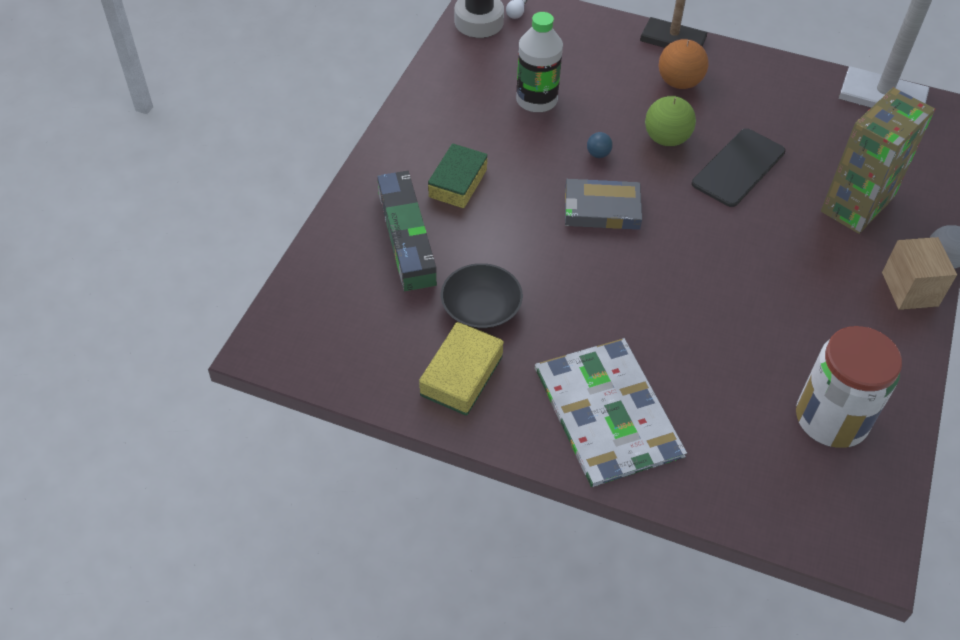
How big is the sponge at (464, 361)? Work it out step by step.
Physical size ≈ 10.6 cm
Endpoints: (439, 403), (482, 332)
Apparent size = √((482 - 439)² + (403 - 332)²) = 83 px
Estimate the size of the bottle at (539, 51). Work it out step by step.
Physical size ≈ 15.3 cm
Endpoints: (535, 111), (543, 12)
Apparent size = √((543 - 535)² + (111 - 12)²) = 99 px
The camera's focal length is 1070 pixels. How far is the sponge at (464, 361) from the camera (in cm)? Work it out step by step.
Distance = focal length · physical size / apparent size = 1070 · 10.6 / 83 = 136.7 cm
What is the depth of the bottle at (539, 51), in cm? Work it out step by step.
Distance = focal length · physical size / apparent size = 1070 · 15.3 / 99 = 165.4 cm
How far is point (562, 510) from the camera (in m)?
2.186
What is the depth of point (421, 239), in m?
1.416
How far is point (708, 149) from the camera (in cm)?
158.6
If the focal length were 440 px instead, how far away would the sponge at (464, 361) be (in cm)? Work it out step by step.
Distance = focal length · physical size / apparent size = 440 · 10.6 / 83 = 56.2 cm
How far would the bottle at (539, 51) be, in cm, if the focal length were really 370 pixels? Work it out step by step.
Distance = focal length · physical size / apparent size = 370 · 15.3 / 99 = 57.2 cm
